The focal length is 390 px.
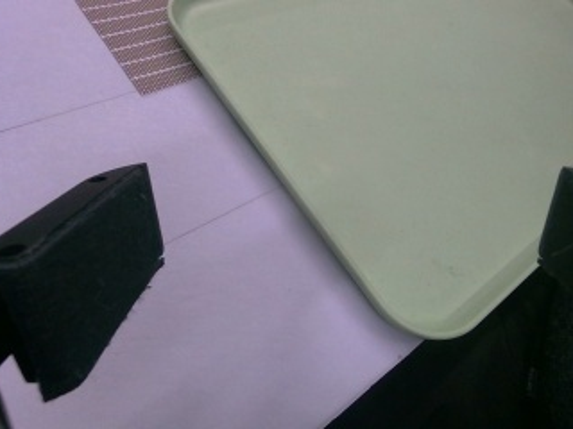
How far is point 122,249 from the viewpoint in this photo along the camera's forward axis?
0.077 m

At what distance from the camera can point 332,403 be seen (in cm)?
16.4

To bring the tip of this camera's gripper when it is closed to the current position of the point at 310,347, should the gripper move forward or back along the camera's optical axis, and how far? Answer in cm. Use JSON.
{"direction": "forward", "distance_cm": 6.7}

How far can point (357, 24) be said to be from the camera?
28.3cm

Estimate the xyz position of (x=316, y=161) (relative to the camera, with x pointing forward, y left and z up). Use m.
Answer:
(0.219, -0.017, 0.030)

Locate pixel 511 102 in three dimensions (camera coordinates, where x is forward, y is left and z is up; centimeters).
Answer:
(27.0, -16.5, 8.2)

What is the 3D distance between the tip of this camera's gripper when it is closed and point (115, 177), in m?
0.056

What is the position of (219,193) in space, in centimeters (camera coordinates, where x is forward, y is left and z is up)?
(20.4, 3.4, 1.1)

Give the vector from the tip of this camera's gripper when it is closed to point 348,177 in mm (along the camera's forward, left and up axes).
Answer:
(111, -20, 16)

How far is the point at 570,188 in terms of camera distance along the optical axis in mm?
73

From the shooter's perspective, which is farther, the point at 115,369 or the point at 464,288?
the point at 464,288

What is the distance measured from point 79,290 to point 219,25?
9.25 inches

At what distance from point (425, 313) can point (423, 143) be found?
0.109m

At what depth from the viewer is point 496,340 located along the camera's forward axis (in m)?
0.194

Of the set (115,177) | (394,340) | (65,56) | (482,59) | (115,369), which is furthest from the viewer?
(482,59)

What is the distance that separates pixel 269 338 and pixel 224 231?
56 millimetres

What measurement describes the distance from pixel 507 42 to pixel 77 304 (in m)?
0.360

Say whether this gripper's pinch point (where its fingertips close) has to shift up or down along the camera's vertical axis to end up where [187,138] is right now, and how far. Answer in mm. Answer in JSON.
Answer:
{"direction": "up", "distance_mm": 37}

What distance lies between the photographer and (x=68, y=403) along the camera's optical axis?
0.501 feet

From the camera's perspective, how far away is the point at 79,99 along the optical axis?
0.219 meters

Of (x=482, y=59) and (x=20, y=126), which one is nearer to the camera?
(x=20, y=126)

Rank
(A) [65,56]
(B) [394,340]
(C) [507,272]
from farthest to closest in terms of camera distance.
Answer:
(A) [65,56] > (C) [507,272] > (B) [394,340]

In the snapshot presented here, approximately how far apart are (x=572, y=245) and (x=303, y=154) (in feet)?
0.527

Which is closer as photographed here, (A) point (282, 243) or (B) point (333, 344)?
(B) point (333, 344)

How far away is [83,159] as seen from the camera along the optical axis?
0.202m

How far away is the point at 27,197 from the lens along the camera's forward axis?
0.188m

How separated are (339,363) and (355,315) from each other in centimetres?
2.4
